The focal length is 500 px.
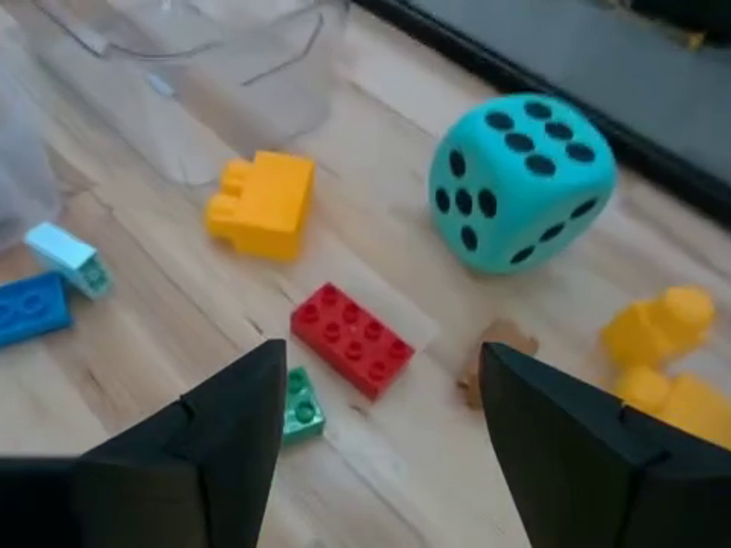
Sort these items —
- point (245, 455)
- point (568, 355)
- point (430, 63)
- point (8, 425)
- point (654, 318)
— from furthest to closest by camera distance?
point (430, 63)
point (568, 355)
point (654, 318)
point (8, 425)
point (245, 455)

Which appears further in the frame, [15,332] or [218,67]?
[218,67]

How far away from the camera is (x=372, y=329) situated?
0.27m

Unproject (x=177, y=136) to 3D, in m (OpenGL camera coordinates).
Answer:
(-0.142, 0.104, -0.365)

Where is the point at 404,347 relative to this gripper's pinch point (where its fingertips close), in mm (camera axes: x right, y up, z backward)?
(16, -21, -157)

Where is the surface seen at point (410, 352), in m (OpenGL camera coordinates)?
(0.024, -0.042, -0.268)

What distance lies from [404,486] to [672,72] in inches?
100.36

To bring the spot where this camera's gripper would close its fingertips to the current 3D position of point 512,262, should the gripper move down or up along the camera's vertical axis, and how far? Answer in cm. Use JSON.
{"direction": "up", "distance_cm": 2.6}

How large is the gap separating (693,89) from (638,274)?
90.60 inches

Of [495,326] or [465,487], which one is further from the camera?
[495,326]

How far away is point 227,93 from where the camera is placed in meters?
0.40

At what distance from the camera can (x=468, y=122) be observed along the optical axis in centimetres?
29.3

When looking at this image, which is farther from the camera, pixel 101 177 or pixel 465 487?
pixel 101 177

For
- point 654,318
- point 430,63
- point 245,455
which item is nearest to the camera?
point 245,455

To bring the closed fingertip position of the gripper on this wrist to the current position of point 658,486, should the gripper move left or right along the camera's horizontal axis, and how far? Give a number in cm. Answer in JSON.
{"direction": "right", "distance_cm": 2.8}

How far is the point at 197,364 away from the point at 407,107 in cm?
27.5

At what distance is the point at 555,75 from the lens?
209.7 cm

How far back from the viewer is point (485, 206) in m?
0.29

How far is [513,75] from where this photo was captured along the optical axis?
1.431ft

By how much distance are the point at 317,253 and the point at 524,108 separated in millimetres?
154

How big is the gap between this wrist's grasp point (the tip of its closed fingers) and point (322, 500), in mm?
160

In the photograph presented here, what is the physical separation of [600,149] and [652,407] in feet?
0.46

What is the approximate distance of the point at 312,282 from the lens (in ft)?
1.01

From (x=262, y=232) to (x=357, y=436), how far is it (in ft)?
0.42

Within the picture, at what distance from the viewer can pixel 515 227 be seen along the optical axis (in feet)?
0.92

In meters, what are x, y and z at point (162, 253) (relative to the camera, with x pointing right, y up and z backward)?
(-0.129, 0.013, -0.305)

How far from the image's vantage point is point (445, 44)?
1.522 ft
